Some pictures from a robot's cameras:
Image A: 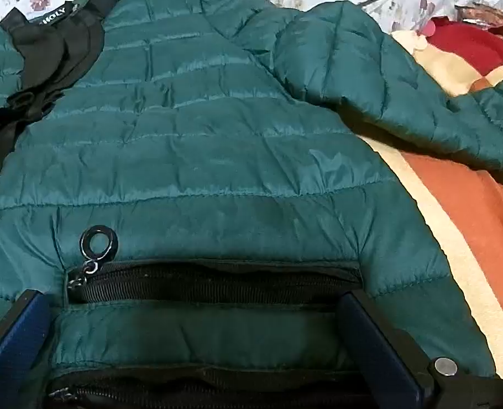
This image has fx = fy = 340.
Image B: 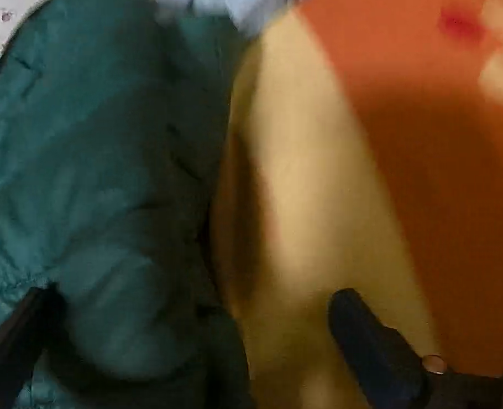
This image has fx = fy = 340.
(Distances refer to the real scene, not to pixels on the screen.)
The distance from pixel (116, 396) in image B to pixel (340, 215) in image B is 98 mm.
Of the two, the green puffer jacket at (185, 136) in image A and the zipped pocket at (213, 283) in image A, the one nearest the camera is the zipped pocket.
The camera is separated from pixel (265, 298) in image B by 126 mm.
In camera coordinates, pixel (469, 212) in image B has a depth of 104 mm.
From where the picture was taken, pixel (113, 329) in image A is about 89 mm away.
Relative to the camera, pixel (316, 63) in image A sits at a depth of 224 mm.
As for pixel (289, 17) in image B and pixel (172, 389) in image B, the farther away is pixel (289, 17) in image B.
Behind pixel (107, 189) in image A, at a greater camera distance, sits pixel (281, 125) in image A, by 55 mm.
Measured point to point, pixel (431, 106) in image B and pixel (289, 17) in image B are 117 mm apart.
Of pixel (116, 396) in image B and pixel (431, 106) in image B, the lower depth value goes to pixel (116, 396) in image B.
